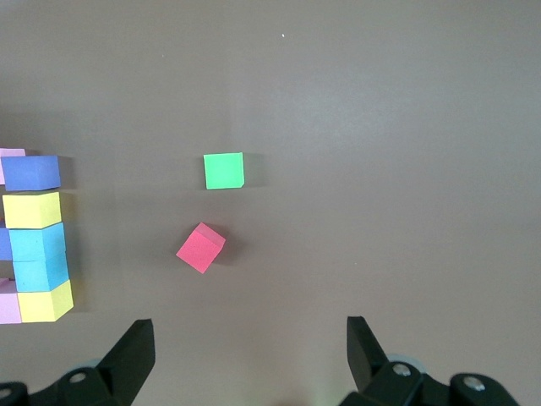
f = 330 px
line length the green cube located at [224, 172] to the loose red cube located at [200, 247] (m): 0.14
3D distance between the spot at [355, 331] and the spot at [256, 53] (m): 0.56
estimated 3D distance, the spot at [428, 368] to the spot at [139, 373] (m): 0.73
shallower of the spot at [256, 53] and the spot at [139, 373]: spot at [139, 373]
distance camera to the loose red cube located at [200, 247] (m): 0.59
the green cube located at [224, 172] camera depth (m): 0.57
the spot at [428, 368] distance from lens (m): 0.69
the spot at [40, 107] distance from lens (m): 0.61
